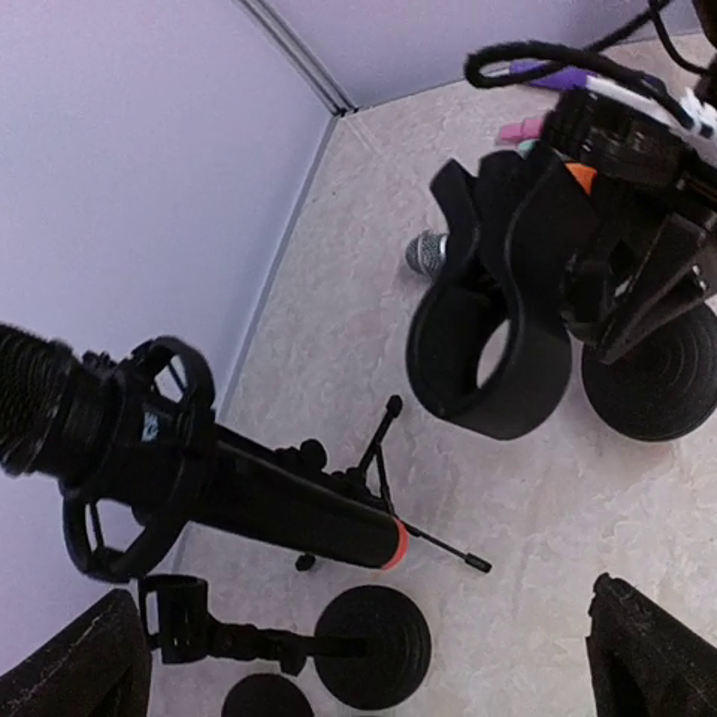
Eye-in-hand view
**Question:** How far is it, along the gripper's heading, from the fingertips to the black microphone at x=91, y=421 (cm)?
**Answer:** 7.1 cm

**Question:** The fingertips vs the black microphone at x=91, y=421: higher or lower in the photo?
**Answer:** lower

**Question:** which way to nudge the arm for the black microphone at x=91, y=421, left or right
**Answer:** left

